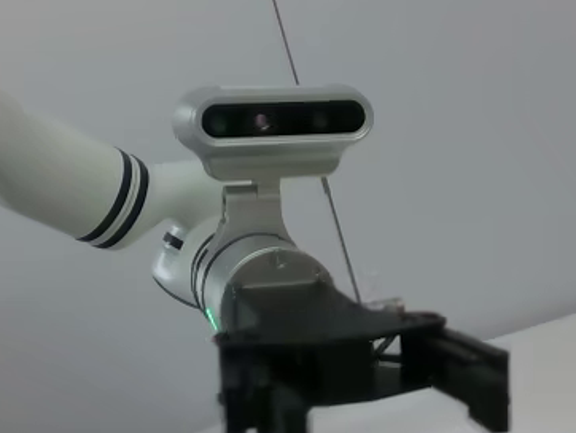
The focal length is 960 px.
greater camera distance (point 326,230, point 527,411): point 326,230
line length point 417,180 to point 151,414 (inches): 12.8
depth to point 417,180 (inches): 35.5
measured depth of point 500,24 (inches): 35.3
nearer item, point 151,414 vs point 272,198: point 272,198
depth of point 45,414 (inches): 34.2
estimated 3D distance, point 500,24 to point 272,198 (inches): 18.1
point 527,411–point 326,230 distance (inches): 10.7
